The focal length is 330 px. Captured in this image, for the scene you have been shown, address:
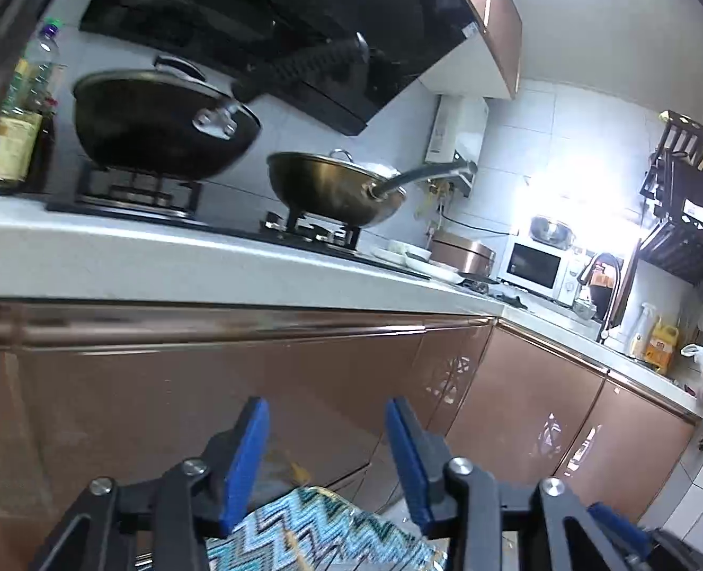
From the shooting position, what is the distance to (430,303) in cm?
52.7

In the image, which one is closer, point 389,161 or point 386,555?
point 386,555

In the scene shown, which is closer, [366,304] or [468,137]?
[366,304]

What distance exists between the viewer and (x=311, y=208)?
664 millimetres

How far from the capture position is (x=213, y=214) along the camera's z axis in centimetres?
79.1

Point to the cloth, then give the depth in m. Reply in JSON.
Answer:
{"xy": [311, 540], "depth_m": 0.326}

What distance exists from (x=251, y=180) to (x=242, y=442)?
86.5cm

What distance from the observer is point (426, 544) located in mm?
354

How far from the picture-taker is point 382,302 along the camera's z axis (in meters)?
0.41

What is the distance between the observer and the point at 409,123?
1.29 m

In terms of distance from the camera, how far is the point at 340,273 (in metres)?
0.33

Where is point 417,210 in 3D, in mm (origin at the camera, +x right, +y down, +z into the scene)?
(319, -365, 1517)

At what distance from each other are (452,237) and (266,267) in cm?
134.5

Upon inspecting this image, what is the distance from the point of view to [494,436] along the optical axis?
0.98 meters

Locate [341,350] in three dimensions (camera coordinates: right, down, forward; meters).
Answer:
(-0.011, 0.079, 0.390)

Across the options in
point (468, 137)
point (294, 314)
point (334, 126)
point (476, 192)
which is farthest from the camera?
point (476, 192)

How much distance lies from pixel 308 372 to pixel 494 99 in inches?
77.94

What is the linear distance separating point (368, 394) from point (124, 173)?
0.52 meters
